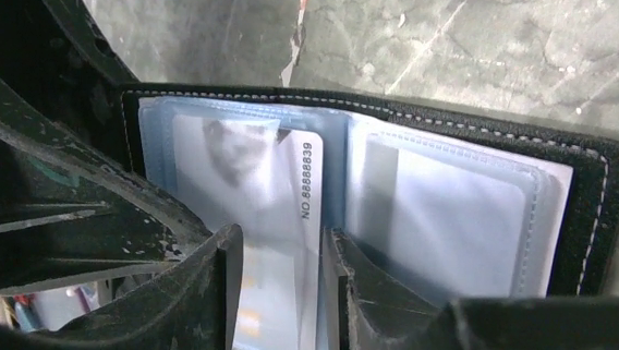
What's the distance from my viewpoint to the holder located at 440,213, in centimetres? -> The camera is 11.8 cm from the holder located at 440,213.
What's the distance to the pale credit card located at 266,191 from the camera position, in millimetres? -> Its depth is about 151 mm.
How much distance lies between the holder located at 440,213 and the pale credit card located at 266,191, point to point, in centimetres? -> They're about 5.7 cm apart.
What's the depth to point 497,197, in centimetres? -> Close to 10.7 cm.
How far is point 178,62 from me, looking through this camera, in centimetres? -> Its depth is about 22.4 cm.
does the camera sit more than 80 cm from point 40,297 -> No
